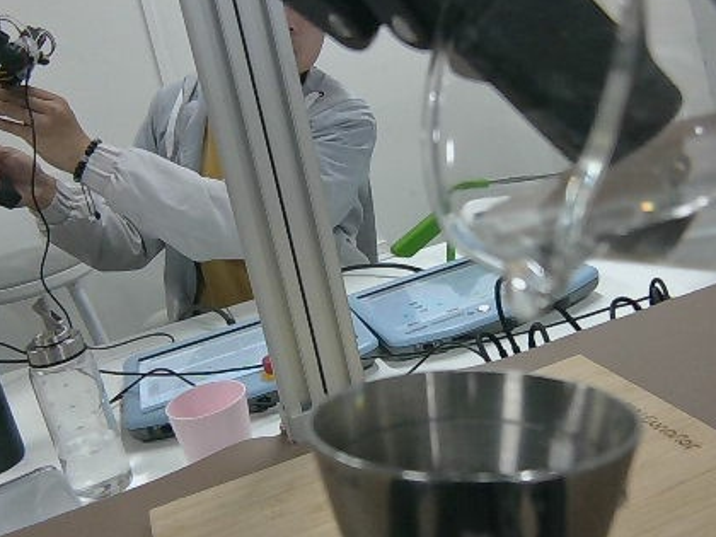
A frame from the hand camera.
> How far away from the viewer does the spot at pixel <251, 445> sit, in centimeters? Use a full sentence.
The photo places the spot at pixel <251, 445> at a depth of 59.6 cm.
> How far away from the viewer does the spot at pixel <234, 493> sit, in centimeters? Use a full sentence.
The photo places the spot at pixel <234, 493> at a depth of 51.3 cm.
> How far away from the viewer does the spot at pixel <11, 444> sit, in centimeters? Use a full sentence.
The photo places the spot at pixel <11, 444> at a depth of 90.0 cm.
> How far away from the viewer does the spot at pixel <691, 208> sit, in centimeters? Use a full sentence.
The photo places the spot at pixel <691, 208> at a depth of 12.0 cm.
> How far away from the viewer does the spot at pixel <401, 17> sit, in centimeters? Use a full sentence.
The photo places the spot at pixel <401, 17> at a depth of 15.1 cm.
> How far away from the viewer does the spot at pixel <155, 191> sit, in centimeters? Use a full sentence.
The photo places the spot at pixel <155, 191> at a depth of 114.4 cm.
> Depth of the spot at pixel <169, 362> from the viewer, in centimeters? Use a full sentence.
The camera is separated from the spot at pixel <169, 362> by 103.1 cm.
